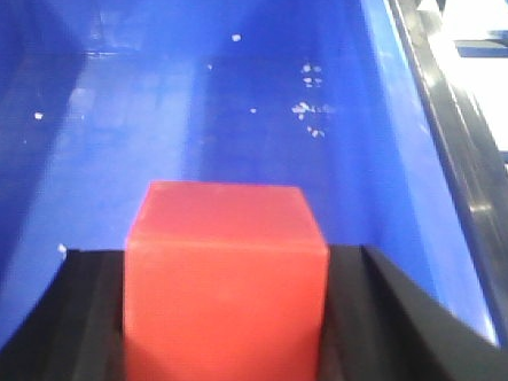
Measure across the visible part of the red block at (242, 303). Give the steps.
Physical size ≈ 3.4 cm
Edges: (123, 298), (322, 308)
Apparent size = √((322 − 123)² + (308 − 298)²) = 199 px
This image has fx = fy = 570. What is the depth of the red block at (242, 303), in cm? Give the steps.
Depth = focal length × physical size / apparent size = 570 × 3.4 / 199 = 9.7 cm
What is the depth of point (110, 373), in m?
0.09
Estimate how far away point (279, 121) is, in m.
0.54
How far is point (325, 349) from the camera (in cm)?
10.5
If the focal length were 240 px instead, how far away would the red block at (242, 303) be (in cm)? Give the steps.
Depth = focal length × physical size / apparent size = 240 × 3.4 / 199 = 4.1 cm
